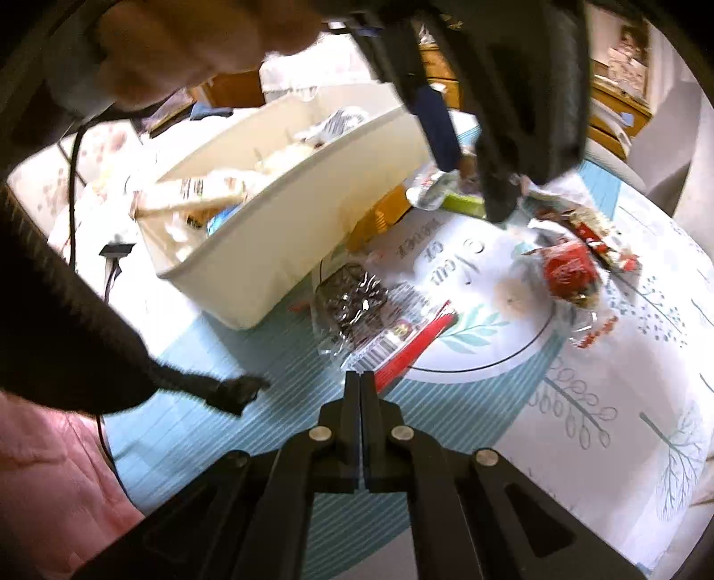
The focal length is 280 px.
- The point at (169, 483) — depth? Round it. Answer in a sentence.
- The depth at the point at (169, 483) is 0.14 meters.
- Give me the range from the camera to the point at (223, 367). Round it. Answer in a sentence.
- The camera sees the point at (223, 367) at a depth of 0.18 meters.
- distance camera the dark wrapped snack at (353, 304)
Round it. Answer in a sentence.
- The camera sees the dark wrapped snack at (353, 304) at a depth of 0.19 meters.
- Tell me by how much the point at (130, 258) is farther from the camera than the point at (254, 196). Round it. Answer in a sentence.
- Subtracting the depth of the point at (254, 196) from that of the point at (130, 258) gives 0.19 meters.
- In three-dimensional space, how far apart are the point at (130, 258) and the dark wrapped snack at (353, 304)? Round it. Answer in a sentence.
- The dark wrapped snack at (353, 304) lies at a distance from the point at (130, 258) of about 0.41 meters.
